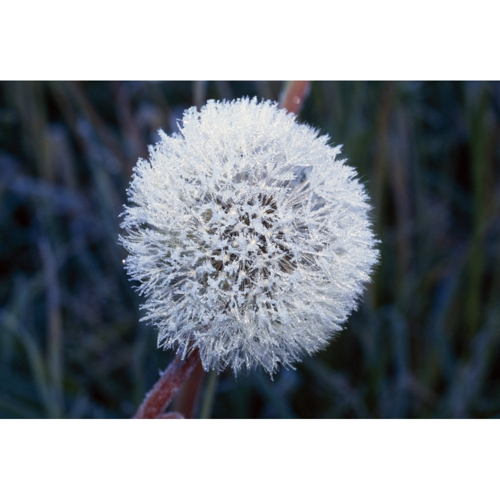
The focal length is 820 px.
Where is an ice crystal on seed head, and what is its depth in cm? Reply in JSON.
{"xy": [246, 236], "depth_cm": 13.2}
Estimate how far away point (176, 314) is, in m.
0.131
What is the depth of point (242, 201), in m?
0.133
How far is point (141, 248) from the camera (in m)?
0.132
